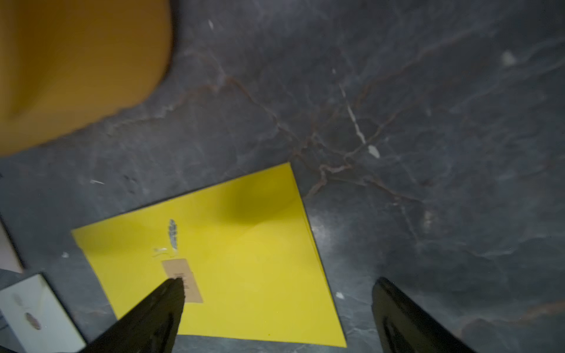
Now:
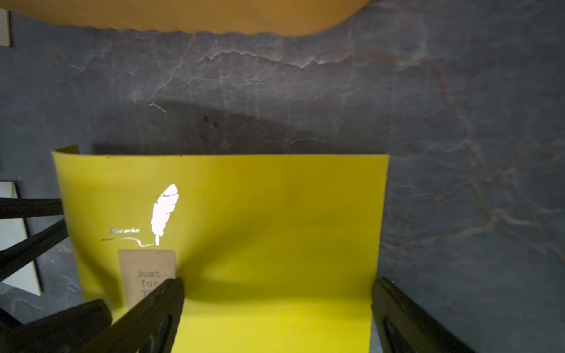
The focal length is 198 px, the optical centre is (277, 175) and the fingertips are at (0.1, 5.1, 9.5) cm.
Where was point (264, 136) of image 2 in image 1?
[164, 175]
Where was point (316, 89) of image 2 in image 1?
[177, 128]
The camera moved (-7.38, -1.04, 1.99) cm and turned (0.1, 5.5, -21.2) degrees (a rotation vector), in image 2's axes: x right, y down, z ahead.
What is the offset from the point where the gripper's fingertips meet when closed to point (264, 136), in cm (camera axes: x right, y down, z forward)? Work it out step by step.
In image 1: (164, 175)
Lens distortion: small
Without the rotation = (164, 175) rotated by (-0.1, -5.5, 21.2) degrees = (146, 128)
Shift in x = 146 - 264 = -118 px
Pixels from centre = 146 - 277 = -131 px
Depth = (focal length * move right - pixels from centre * move ahead) / shift = (198 * (-7.38) - (-131) * 1.99) / (-118) = (-1461.24 - (-260.69)) / (-118) = -1200.55 / (-118) = 10.2 cm
Right of the camera = (x - centre x) * depth / focal length = (264 - 277) * 10.2 / 198 = -0.7 cm
Down from the camera = (y - centre y) * depth / focal length = (136 - 175) * 10.2 / 198 = -2.0 cm
From the fingertips = (right, down, depth) - fingertips = (-0.7, -2.0, 10.2) - (0.1, 5.1, 9.5) = (-0.8, -7.1, 0.7) cm
Between the fingers? no
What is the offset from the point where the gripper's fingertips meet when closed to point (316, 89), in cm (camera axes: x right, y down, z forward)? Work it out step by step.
In image 1: (177, 128)
Lens distortion: small
Without the rotation = (177, 128) rotated by (-0.1, -5.5, 21.2) degrees = (178, 88)
Shift in x = 178 - 316 = -138 px
Pixels from centre = 178 - 277 = -99 px
Depth = (focal length * move right - pixels from centre * move ahead) / shift = (198 * (-7.38) - (-99) * 1.99) / (-138) = (-1461.24 - (-197.01)) / (-138) = -1264.23 / (-138) = 9.2 cm
Right of the camera ~ 1.8 cm
Down from the camera ~ -3.7 cm
From the fingertips = (right, down, depth) - fingertips = (1.8, -3.7, 9.2) - (0.1, 5.1, 9.5) = (1.7, -8.8, -0.3) cm
Between the fingers? no
